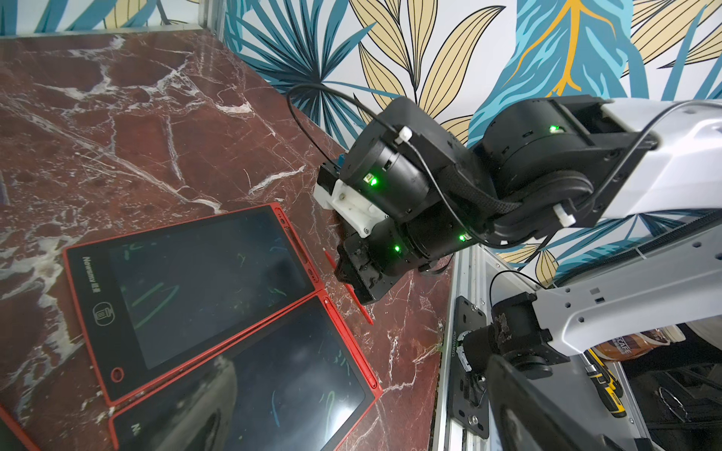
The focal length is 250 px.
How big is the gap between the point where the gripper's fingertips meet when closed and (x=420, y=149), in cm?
12.5

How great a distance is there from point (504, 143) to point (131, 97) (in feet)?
1.56

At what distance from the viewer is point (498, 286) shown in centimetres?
59.0

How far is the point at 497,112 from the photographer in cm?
48.6

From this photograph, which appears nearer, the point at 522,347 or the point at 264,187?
the point at 522,347

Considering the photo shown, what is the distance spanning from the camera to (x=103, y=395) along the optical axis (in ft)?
0.67

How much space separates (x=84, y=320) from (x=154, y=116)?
0.27m

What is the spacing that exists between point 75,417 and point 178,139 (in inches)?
12.02

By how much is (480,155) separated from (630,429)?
2.485 ft

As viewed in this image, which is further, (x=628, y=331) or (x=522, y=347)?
(x=522, y=347)

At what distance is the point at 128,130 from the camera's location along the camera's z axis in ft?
1.08

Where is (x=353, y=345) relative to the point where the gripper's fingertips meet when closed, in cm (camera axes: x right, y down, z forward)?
(-0.9, 10.0, 23.8)

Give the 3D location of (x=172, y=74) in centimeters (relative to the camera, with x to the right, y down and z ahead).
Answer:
(-31.2, -23.2, 41.9)

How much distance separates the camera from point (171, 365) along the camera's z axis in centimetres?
23.2

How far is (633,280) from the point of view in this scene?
26.3 centimetres

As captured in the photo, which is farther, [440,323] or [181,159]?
[440,323]

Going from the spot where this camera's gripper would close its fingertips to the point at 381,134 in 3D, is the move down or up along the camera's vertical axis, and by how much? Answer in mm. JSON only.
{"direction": "up", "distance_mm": 104}

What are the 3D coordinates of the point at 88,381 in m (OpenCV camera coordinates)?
(-0.220, 0.119, 0.203)

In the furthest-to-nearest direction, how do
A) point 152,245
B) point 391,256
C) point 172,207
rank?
1. point 172,207
2. point 152,245
3. point 391,256

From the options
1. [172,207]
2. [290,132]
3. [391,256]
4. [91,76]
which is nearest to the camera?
[391,256]

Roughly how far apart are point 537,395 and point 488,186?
12.9 centimetres

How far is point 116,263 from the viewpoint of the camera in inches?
9.82

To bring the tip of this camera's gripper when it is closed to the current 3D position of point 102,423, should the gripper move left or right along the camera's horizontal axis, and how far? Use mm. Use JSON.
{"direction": "left", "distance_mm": 201}

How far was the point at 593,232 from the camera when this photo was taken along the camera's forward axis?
0.56 m

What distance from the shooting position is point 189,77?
17.18 inches

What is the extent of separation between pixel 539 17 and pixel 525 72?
0.235 feet

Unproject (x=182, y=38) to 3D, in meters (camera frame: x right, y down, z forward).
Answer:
(-0.336, -0.330, 0.479)
